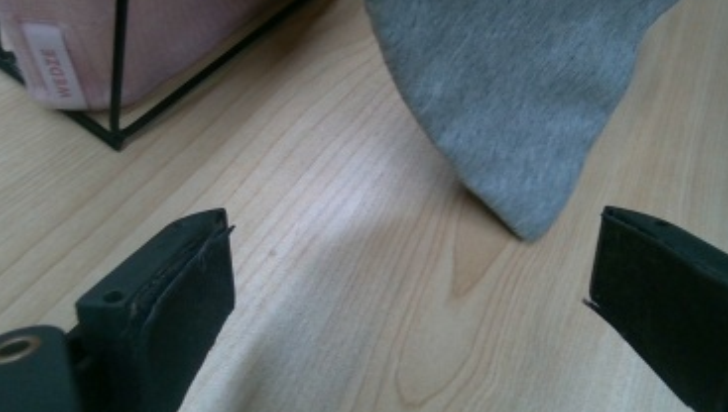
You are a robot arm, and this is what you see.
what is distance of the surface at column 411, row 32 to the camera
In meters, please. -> 0.124 meters.
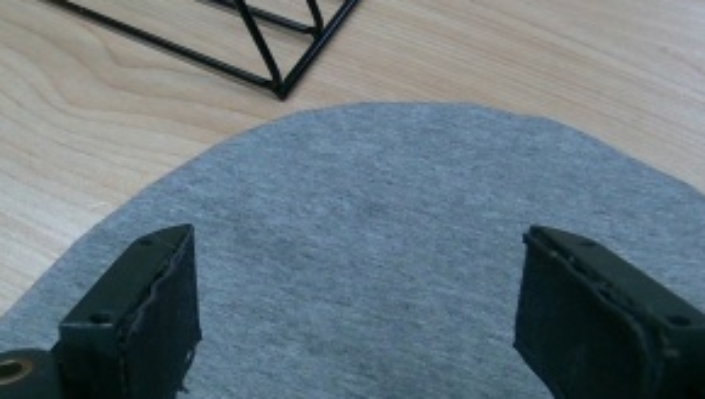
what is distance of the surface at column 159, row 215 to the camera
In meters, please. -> 0.156 meters.
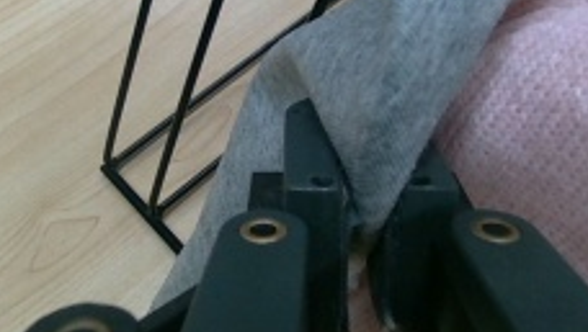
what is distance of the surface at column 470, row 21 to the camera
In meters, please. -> 0.074 meters.
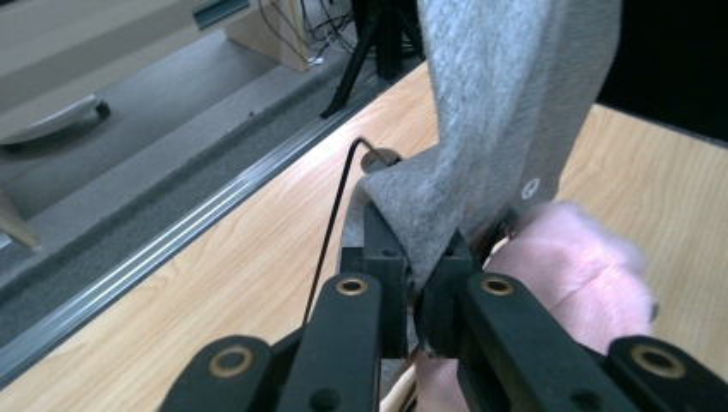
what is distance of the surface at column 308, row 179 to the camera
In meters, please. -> 0.435 meters.
